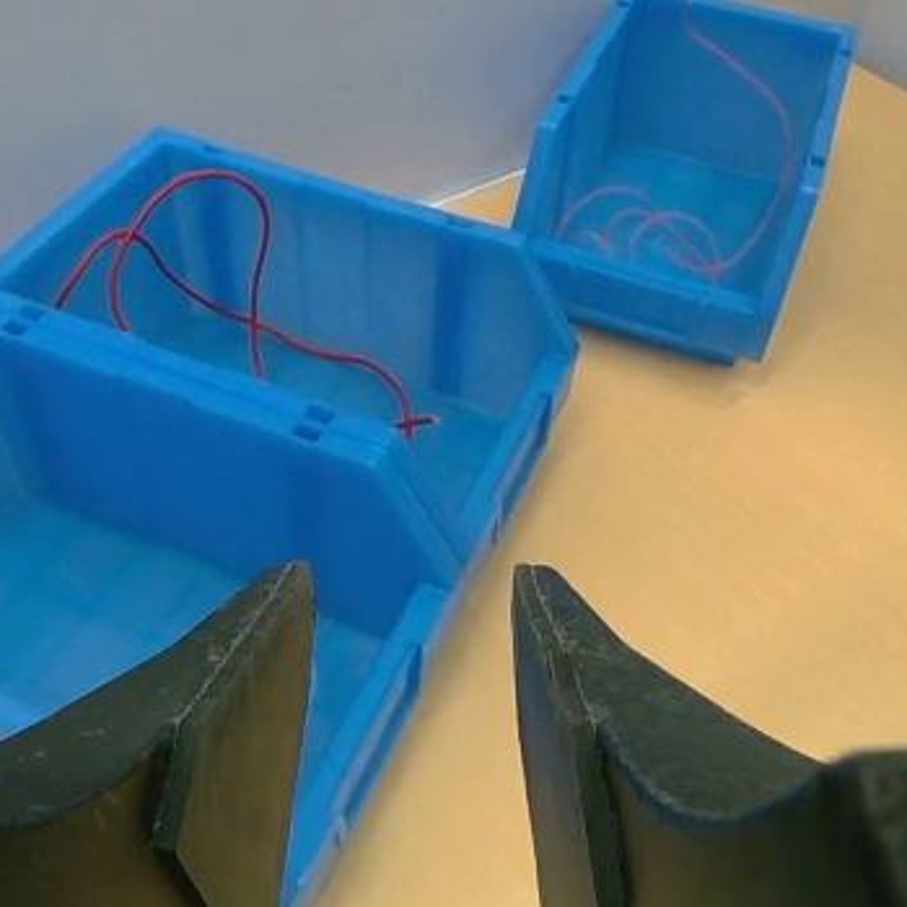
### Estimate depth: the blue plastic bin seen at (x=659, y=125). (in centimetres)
70.6

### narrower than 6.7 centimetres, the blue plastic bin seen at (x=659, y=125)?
no

